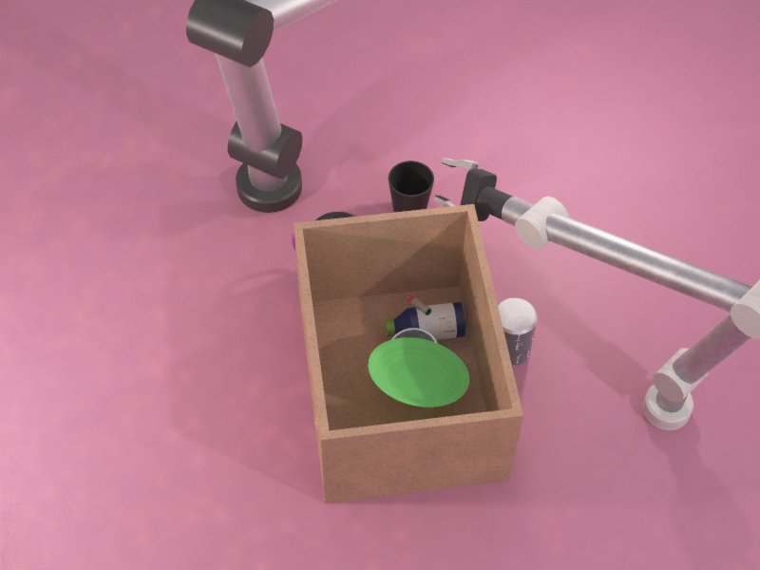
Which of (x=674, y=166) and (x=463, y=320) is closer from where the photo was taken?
(x=463, y=320)

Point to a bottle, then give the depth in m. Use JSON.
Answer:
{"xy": [434, 323], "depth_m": 2.089}

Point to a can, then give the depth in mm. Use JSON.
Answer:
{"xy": [518, 327], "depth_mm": 2024}

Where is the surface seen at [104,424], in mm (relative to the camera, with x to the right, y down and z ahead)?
(-457, 231, 2039)

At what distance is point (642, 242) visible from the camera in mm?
2263

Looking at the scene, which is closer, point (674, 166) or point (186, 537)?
point (186, 537)

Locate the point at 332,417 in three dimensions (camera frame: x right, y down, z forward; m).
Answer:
(-0.078, 0.221, 2.046)

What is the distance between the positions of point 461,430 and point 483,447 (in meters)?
0.076

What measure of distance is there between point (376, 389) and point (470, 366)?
0.552 ft

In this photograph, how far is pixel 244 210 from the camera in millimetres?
2297

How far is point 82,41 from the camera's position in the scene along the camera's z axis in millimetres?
2545

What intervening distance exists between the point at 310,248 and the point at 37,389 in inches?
20.53

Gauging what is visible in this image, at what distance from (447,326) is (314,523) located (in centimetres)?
40.6

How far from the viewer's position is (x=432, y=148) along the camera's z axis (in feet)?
7.834

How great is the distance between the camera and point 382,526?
6.364ft

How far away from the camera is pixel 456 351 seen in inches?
83.52

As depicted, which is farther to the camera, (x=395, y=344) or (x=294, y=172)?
(x=294, y=172)

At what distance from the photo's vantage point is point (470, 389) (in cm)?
208.0

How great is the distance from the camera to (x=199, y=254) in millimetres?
2239
